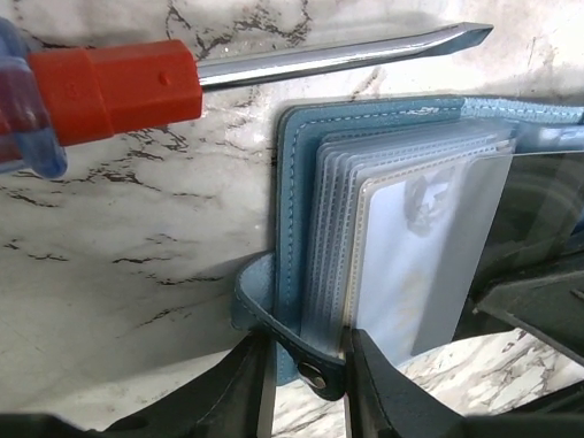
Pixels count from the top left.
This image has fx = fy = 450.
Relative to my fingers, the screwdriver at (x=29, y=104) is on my left.
